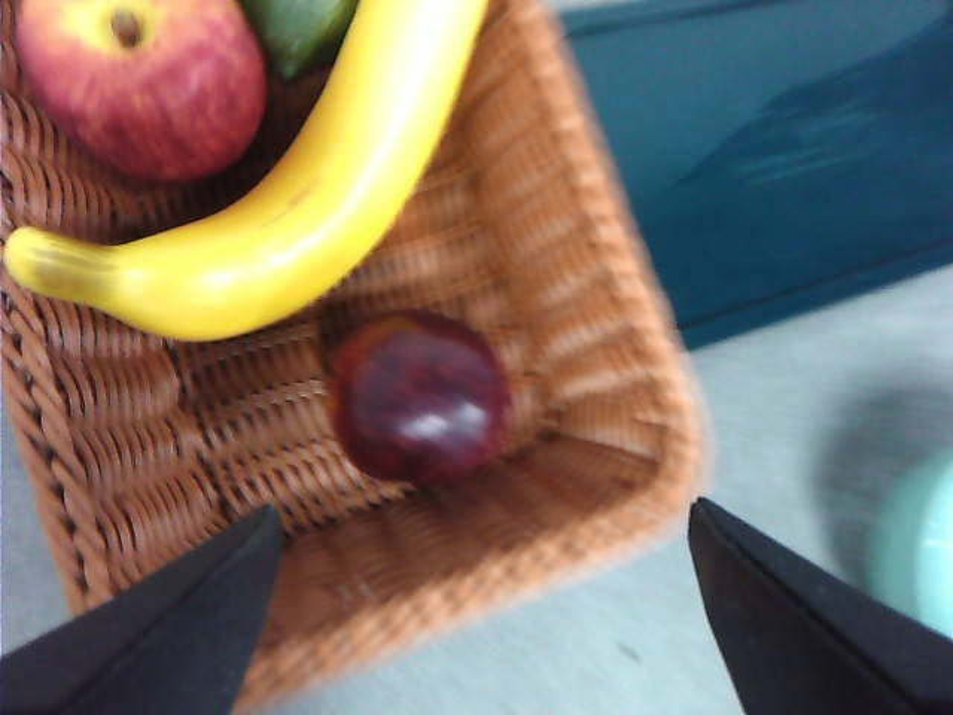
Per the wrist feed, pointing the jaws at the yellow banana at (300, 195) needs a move up.
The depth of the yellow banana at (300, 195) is 223 mm.
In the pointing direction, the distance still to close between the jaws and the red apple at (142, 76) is 107 mm.
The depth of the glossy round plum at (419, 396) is 199 mm.
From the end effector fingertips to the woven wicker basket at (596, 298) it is 134 mm.
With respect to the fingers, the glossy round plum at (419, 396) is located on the left.
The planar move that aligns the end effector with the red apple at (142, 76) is 101 mm left and 78 mm up.
